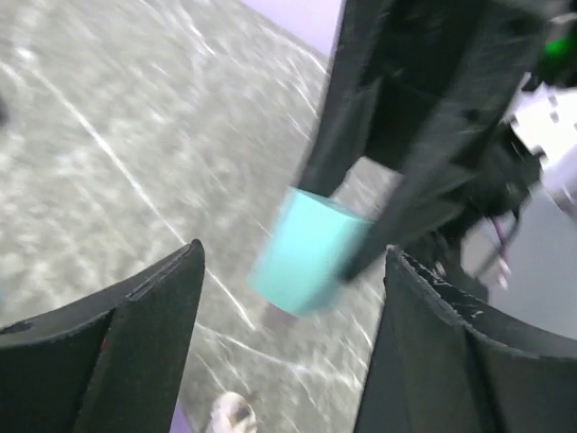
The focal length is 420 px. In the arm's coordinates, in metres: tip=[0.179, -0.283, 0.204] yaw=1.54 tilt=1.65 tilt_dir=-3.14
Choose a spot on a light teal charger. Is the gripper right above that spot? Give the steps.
Light teal charger: pixel (315, 235)
Spot straight below the gripper: (290, 260)
Offset right in the image ~ 0.005 m
Offset up in the image ~ 0.007 m
Image right, in the arm's axes = (cos(yaw), sin(yaw)) = (cos(1.54), sin(1.54)) = (0.031, 1.000)
Image up, in the arm's axes = (-sin(yaw), cos(yaw)) = (-1.000, 0.031)
Move = offset right * image right + offset up * image up = 0.005 * (0.031, 1.000) + 0.007 * (-1.000, 0.031) = (-0.007, 0.005) m
Goal = tip + move = (0.179, -0.283) + (-0.007, 0.005) = (0.172, -0.278) m
Length of the move = sqrt((-0.007)**2 + 0.005**2) = 0.009 m
Lined up (within 0.02 m)? 0.009 < 0.02, so yes
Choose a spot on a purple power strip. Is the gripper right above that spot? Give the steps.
Purple power strip: pixel (180, 427)
Spot straight below the gripper: (290, 260)
Offset right in the image ~ -0.005 m
Offset up in the image ~ -0.015 m
Image right, in the arm's axes = (cos(yaw), sin(yaw)) = (cos(1.54), sin(1.54)) = (0.031, 1.000)
Image up, in the arm's axes = (-sin(yaw), cos(yaw)) = (-1.000, 0.031)
Move = offset right * image right + offset up * image up = -0.005 * (0.031, 1.000) + (-0.015) * (-1.000, 0.031) = (0.015, -0.005) m
Goal = tip + move = (0.179, -0.283) + (0.015, -0.005) = (0.194, -0.288) m
Length of the move = sqrt(0.015**2 + (-0.005)**2) = 0.016 m
Lined up (within 0.02 m)? 0.016 < 0.02, so yes
